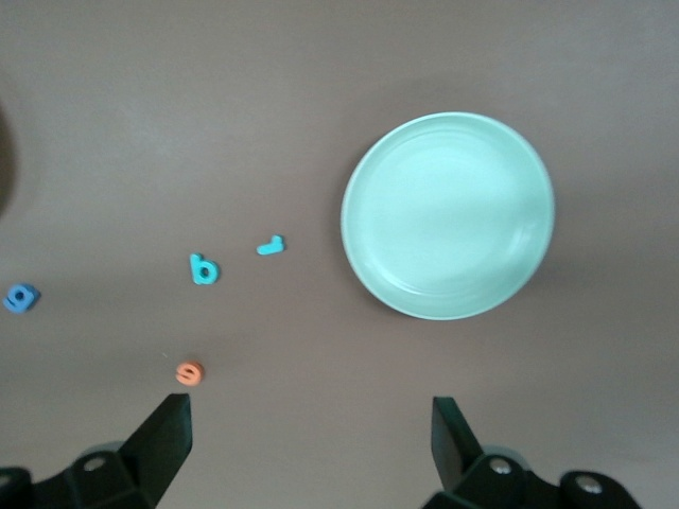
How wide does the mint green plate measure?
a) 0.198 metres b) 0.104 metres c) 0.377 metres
a

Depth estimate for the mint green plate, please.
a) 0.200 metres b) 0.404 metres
b

